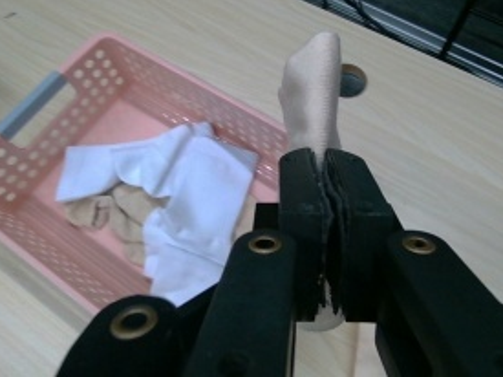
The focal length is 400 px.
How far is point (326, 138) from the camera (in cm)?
12.4
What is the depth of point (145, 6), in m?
0.53
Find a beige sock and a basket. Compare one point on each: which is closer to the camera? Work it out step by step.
Beige sock: pixel (88, 211), depth ≈ 39.8 cm
Basket: pixel (136, 97), depth ≈ 46.7 cm
Compare the depths: 39.8 < 46.7
Answer: beige sock
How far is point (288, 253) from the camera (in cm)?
7.0
